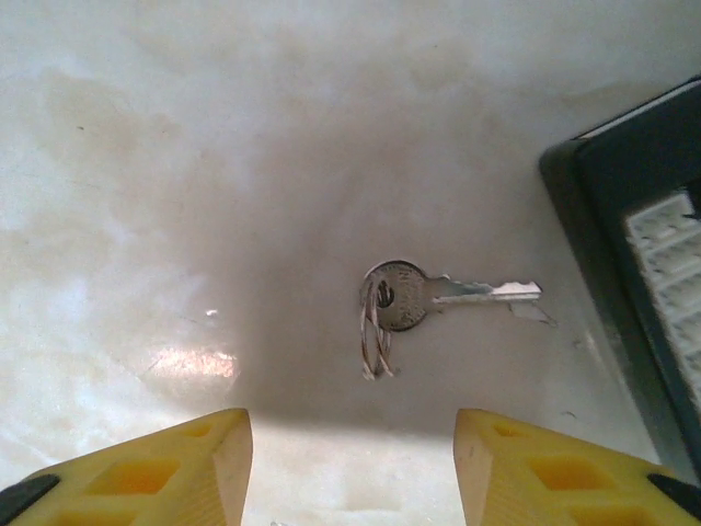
What depth does the camera see point (335,126) at?
9.2cm
How far into the scene is the black pack at (646,241), counting from the camera?
7.5cm
Would point (415,349) be more than 21cm from the camera in this shot?
no
What is the distance between the camera and point (129,445)?
7.3cm
